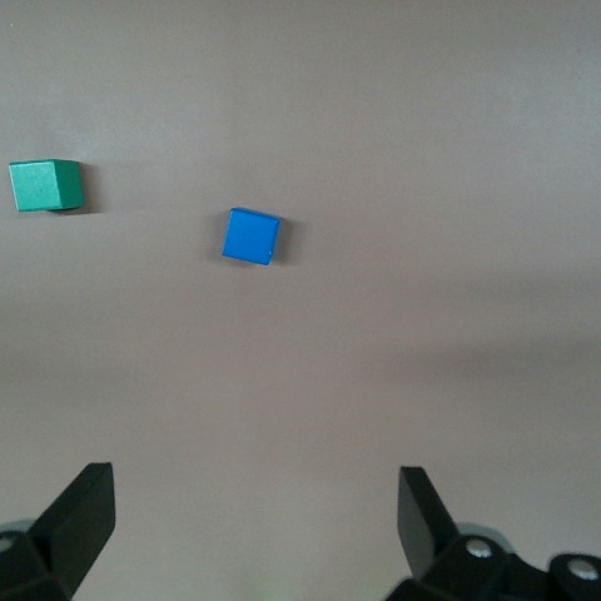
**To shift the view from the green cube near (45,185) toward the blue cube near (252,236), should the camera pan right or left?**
right

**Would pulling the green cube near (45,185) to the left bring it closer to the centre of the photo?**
no

